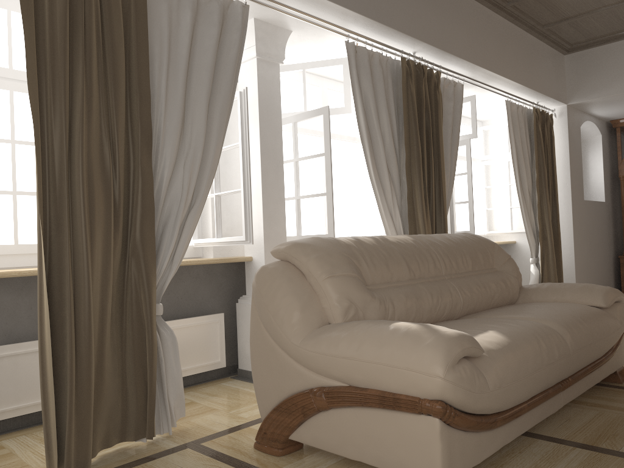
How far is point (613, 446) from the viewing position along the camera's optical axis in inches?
85.8

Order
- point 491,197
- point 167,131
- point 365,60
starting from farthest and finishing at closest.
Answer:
point 491,197, point 365,60, point 167,131

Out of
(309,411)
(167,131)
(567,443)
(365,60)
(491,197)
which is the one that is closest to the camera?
(309,411)

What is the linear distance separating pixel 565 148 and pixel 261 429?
5.16 metres

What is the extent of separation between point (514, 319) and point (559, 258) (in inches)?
147

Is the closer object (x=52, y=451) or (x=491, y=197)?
(x=52, y=451)

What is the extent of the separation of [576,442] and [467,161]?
326cm

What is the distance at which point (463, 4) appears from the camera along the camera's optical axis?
14.4ft

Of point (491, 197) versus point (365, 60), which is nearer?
point (365, 60)

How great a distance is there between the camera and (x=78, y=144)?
7.17 feet

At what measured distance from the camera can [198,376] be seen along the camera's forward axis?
3487mm

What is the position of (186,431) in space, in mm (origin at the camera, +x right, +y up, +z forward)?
(-596, -941, 2570)

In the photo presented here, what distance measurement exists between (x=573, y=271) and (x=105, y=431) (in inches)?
209

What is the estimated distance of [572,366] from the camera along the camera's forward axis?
2426 millimetres

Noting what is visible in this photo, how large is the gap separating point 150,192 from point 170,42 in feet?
2.51

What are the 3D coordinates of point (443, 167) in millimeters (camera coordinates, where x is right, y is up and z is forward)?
(1026, 514, 4201)

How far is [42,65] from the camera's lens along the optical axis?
7.07 feet

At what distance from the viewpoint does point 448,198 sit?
4446 millimetres

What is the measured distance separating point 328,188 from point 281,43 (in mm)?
1014

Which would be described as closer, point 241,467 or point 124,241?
point 241,467

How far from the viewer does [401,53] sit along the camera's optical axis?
4147 millimetres

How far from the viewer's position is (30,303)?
9.15 feet

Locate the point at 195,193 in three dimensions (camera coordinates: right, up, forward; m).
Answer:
(-0.59, 0.21, 2.74)
